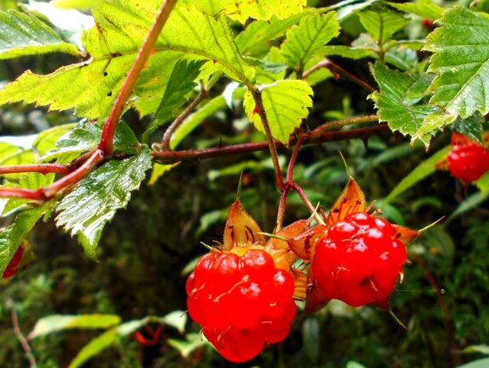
Could you tell me the width of the red raspberry located at (240, 302)? Roughly is fine.

That'd be about 0.02 meters.

Quick one: depth of the orange sepal located at (240, 228)? Roughly is fine.

Depth: 0.12 meters.

what depth is the green serrated leaf located at (6, 39) at
Roughly is fine.

Maybe 0.12 meters.

If you stretched a string from the red raspberry located at (240, 302) straight to the orange sepal located at (240, 228), how long would it be? Roughly is fine.

Roughly 0.02 meters.

